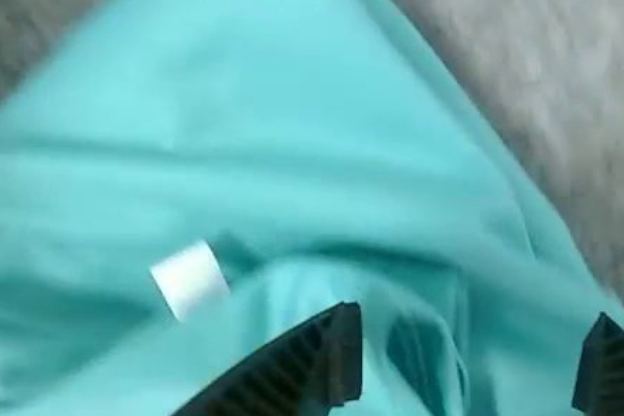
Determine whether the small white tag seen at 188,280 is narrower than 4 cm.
Yes
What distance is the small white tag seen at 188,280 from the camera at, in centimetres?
Roughly 15.9 cm.
